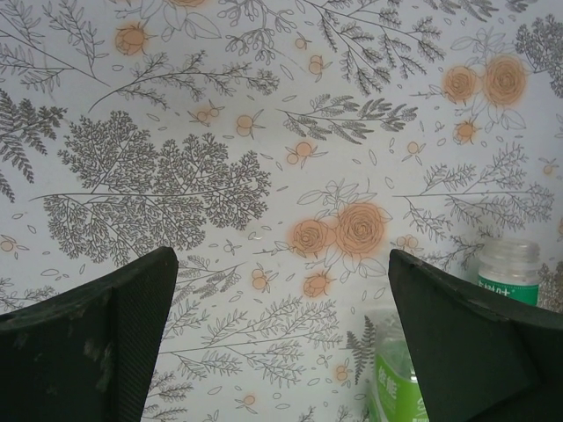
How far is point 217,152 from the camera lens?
249mm

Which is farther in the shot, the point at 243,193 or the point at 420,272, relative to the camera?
the point at 243,193

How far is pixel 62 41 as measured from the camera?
0.734 feet

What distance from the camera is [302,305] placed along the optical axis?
0.275 meters

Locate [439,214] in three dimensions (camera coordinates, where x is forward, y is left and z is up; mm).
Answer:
(287, -135, -2)

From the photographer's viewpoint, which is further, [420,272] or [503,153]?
[503,153]

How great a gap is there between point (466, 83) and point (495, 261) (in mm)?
144

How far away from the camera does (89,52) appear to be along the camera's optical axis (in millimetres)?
227

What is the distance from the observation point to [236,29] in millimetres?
242

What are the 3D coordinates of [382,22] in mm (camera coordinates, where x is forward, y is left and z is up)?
(259, -79, 144)

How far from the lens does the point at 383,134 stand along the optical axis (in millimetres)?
270

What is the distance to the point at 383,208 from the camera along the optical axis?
0.277 meters

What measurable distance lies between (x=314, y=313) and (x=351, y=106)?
0.541ft

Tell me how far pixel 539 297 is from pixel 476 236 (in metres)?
0.094

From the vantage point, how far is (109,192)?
24.0 centimetres

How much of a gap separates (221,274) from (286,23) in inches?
7.50

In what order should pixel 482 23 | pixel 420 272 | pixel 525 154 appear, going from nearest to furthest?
1. pixel 420 272
2. pixel 482 23
3. pixel 525 154

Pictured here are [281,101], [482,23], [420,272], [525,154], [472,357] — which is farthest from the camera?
[525,154]

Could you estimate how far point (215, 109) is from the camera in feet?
0.805

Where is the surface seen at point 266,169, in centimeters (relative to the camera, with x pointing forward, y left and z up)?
(25.7, 0.8, 3.2)

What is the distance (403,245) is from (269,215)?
0.115 metres

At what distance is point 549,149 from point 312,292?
0.242 m
